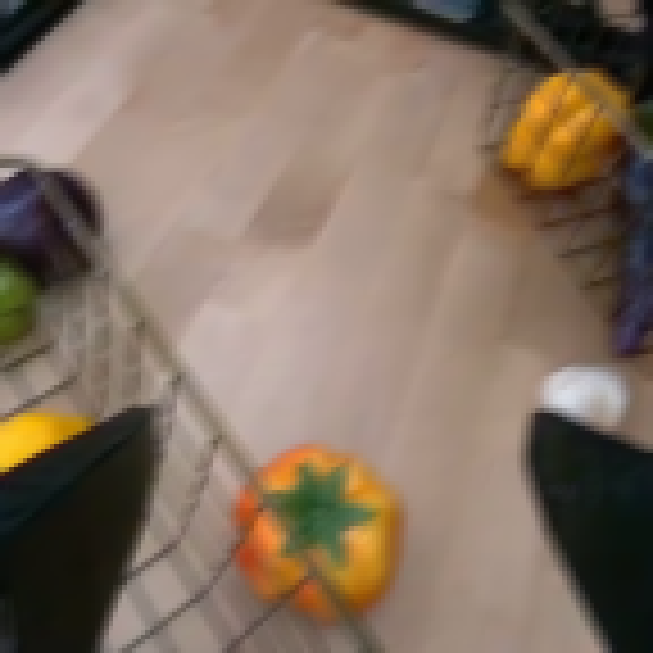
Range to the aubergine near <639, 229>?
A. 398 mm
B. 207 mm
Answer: A
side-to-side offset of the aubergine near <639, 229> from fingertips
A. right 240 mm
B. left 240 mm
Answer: A
